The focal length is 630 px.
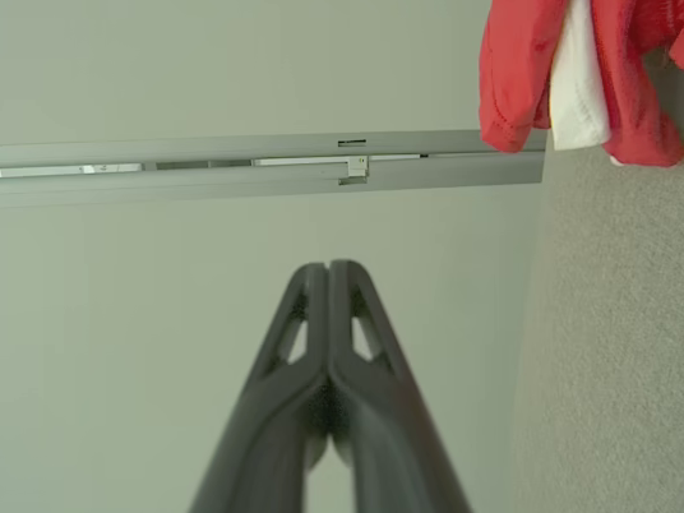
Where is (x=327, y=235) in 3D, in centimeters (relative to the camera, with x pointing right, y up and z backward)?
(-1.6, 2.8, -78.8)

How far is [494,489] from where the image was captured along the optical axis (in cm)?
96.2

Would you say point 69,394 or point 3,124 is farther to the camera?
point 69,394

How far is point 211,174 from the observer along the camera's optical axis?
74.8cm

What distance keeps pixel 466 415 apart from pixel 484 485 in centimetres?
13.0

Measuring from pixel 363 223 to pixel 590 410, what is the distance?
0.498 m

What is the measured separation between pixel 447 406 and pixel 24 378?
590 millimetres

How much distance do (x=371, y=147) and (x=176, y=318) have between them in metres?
0.340

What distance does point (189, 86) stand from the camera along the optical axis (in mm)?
708

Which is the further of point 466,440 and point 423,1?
point 466,440

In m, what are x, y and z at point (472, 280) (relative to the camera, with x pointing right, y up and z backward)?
(0.170, -0.029, -0.822)

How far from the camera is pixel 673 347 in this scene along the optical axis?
23.5 centimetres

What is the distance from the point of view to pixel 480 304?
83.8cm

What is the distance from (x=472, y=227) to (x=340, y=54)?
0.268m

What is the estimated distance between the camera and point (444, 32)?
698mm

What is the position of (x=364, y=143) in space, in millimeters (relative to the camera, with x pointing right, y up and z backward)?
(29, 136, -747)

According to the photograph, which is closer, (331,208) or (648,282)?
(648,282)

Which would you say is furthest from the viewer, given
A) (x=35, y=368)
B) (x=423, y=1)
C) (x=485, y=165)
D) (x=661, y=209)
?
(x=35, y=368)

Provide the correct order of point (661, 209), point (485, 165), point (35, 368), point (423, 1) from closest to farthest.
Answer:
point (661, 209), point (423, 1), point (485, 165), point (35, 368)

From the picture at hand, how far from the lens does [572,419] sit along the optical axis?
0.328 meters

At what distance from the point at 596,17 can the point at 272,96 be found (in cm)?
53.3

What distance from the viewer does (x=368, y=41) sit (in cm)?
69.7

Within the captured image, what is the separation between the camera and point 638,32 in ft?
0.704
